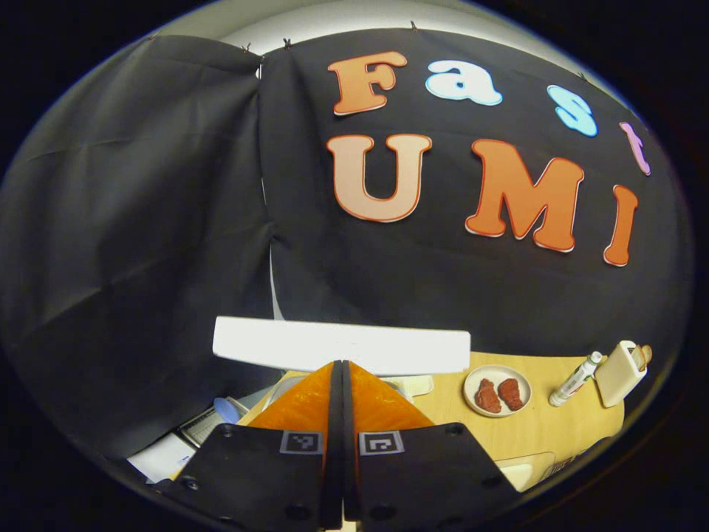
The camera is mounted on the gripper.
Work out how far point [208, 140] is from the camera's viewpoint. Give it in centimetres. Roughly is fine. 52 cm
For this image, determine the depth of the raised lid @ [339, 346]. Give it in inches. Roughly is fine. 6 in
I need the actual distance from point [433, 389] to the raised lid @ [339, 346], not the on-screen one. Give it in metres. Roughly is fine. 0.48 m
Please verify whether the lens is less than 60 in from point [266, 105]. yes
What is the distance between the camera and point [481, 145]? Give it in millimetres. 497 mm
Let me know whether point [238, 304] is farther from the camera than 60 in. no
